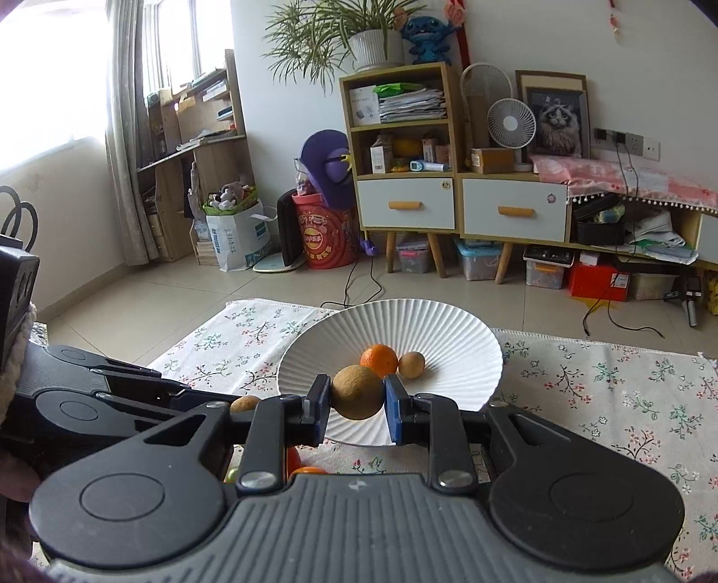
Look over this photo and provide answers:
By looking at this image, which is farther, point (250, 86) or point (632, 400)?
point (250, 86)

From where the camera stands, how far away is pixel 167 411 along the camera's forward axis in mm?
133

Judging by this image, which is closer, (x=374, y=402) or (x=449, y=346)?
(x=374, y=402)

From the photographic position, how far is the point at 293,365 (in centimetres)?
31.3

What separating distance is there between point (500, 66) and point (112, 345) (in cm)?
191.1

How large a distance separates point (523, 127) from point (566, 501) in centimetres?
117.0

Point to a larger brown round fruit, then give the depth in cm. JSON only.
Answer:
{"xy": [358, 391], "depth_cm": 12.4}

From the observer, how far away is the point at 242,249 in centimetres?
155.0

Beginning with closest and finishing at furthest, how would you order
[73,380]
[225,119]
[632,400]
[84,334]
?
[73,380] < [632,400] < [84,334] < [225,119]

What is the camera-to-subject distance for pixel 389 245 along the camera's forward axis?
4.129ft

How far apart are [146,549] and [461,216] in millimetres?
1131

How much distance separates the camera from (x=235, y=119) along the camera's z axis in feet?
5.05

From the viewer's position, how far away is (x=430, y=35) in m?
0.89

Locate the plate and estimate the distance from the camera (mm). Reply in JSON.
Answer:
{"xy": [467, 372], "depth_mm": 279}

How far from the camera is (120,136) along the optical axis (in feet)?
5.04

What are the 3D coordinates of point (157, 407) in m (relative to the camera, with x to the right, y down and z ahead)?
(-0.094, 0.049, 0.132)

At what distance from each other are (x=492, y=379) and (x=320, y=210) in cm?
118.9

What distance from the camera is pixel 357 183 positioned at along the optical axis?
45.21 inches

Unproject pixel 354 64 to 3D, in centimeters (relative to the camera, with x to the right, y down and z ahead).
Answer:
(-0.6, -87.2, 98.8)
